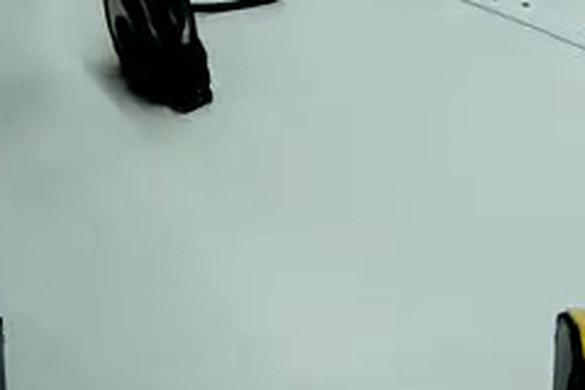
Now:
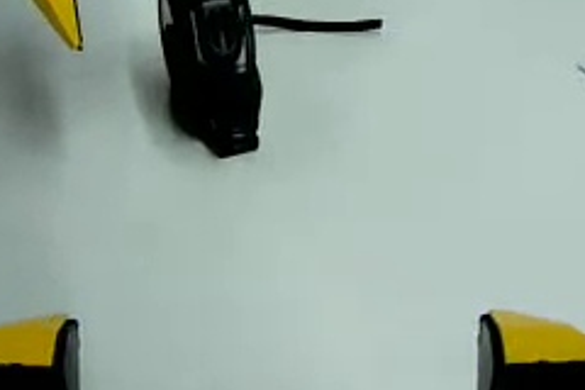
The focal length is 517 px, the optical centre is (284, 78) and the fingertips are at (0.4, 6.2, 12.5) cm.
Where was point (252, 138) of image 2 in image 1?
[208, 92]
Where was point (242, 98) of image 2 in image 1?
[193, 62]
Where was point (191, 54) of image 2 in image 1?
[145, 34]
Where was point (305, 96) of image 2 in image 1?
[237, 59]
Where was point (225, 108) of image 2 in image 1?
[180, 75]
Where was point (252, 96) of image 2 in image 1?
[200, 59]
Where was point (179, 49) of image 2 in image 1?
[132, 33]
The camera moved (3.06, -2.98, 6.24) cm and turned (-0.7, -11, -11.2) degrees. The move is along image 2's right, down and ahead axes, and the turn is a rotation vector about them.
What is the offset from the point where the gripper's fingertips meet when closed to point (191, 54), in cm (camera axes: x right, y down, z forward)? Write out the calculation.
In image 1: (145, 34)
Lens distortion: small
Without the rotation = (145, 34) rotated by (0.7, 11, 11.2) degrees = (258, 13)
Disparity in x = 258 − 191 = 67 px
Pixels from centre = 258 − 284 = -26 px
Depth = (focal length × move right − pixels from centre × move ahead) ÷ disparity = (517 × 3.06 − (-26) × 6.24) ÷ 67 = (1582.02 − (-162.24)) ÷ 67 = 1744.26 ÷ 67 = 26.0 cm
Right of the camera = (x − centre x) × depth ÷ focal length = (191 − 284) × 26.0 ÷ 517 = -4.7 cm
Down from the camera = (y − centre y) × depth ÷ focal length = (54 − 78) × 26.0 ÷ 517 = -1.2 cm
Offset = (right, down, depth) − fingertips = (-4.7, -1.2, 26.0) − (0.4, 6.2, 12.5) = (-5.1, -7.4, 13.5) cm
Between the fingers? no
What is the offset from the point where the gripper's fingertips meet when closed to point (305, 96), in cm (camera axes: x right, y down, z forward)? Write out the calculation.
In image 1: (237, 59)
Lens distortion: small
Without the rotation = (237, 59) rotated by (0.7, 11, 11.2) degrees = (341, 54)
Disparity in y = 54 − 96 = -42 px
Pixels from centre = 54 − 78 = -24 px
Depth = (focal length × move down − pixels from centre × move ahead) ÷ disparity = (517 × (-2.98) − (-24) × 6.24) ÷ (-42) = (-1540.66 − (-149.76)) ÷ (-42) = -1390.9 ÷ (-42) = 33.1 cm
Right of the camera = (x − centre x) × depth ÷ focal length = (305 − 284) × 33.1 ÷ 517 = 1.3 cm
Down from the camera = (y − centre y) × depth ÷ focal length = (96 − 78) × 33.1 ÷ 517 = 1.2 cm
Offset = (right, down, depth) − fingertips = (1.3, 1.2, 33.1) − (0.4, 6.2, 12.5) = (0.9, -5.0, 20.6) cm
Between the fingers? no
